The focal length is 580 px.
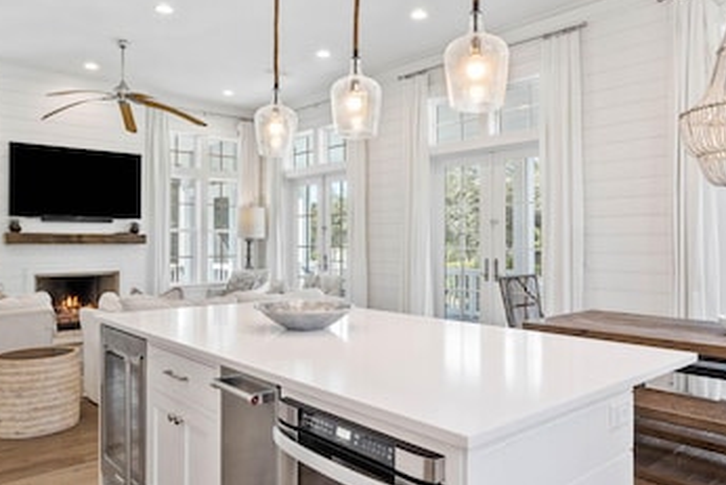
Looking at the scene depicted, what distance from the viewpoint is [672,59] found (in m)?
4.25

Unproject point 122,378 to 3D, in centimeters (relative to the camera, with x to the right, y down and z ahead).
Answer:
(-107, 61, 263)

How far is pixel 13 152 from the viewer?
6.50m

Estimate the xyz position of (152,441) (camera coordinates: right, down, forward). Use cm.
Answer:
(-85, 81, 239)

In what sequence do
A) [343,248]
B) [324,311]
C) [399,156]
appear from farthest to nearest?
1. [343,248]
2. [399,156]
3. [324,311]

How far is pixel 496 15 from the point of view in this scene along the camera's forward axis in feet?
16.8

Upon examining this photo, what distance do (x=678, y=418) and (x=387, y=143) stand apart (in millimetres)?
4527

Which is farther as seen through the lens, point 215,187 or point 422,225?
point 215,187

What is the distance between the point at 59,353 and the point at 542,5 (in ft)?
15.1

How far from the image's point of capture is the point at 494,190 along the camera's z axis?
5671 millimetres

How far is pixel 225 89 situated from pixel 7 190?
2.77 metres

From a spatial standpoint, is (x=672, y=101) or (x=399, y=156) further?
(x=399, y=156)

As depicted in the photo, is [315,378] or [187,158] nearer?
[315,378]

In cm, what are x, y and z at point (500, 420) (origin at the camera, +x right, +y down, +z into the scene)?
(28, 36, 118)

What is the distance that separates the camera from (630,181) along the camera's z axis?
452cm

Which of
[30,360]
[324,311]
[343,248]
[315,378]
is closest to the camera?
[315,378]

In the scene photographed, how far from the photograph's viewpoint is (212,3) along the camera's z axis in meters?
4.88

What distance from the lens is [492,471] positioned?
1.20m

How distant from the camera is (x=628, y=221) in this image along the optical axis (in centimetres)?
454

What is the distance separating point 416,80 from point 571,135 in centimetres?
201

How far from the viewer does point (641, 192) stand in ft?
14.6

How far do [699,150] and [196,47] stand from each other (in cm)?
484

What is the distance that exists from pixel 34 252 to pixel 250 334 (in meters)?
5.46
